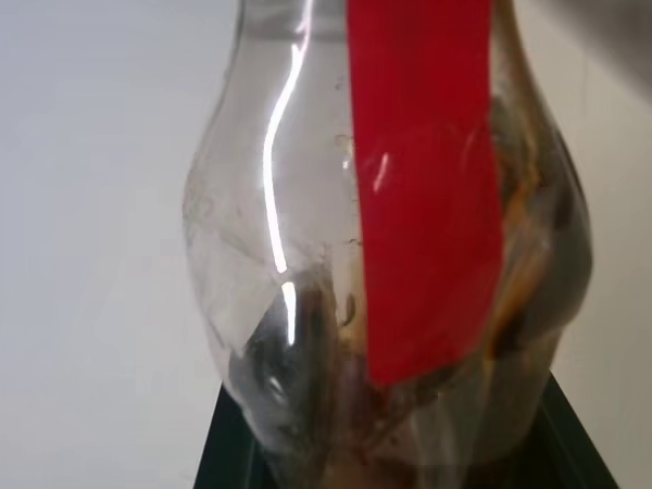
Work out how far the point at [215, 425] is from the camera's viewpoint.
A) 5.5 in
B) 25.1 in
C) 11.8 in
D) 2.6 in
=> D
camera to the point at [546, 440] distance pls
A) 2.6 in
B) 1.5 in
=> A
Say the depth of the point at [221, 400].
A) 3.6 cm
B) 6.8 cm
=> B
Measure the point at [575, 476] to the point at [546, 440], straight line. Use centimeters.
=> 0.6 cm
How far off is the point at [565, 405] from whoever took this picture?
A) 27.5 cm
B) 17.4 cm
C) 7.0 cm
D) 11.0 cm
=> C
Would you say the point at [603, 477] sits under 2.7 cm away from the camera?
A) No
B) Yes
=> A
